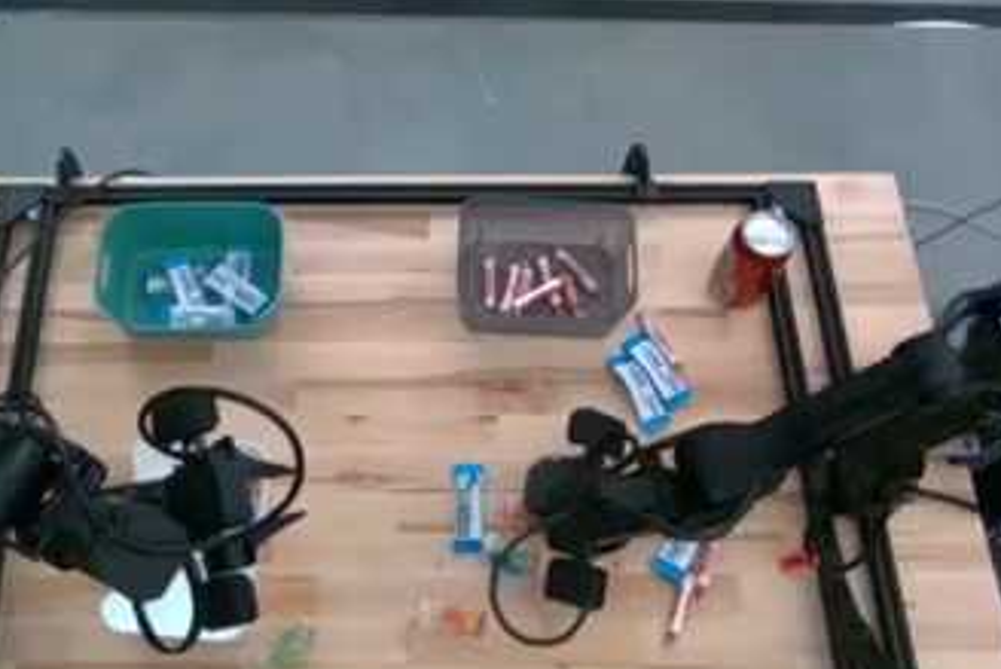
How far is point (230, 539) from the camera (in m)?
0.75
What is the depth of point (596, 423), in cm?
94.0
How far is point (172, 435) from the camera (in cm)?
78.3
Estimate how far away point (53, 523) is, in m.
0.66
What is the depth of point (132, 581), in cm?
62.9
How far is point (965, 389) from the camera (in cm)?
66.5
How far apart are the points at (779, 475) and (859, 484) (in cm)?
19.0
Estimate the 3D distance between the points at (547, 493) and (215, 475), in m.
0.32
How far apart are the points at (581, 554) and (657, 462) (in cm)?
14.5
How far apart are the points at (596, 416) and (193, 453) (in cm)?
42.0
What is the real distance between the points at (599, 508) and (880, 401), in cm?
22.1
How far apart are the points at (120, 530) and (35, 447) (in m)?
0.09
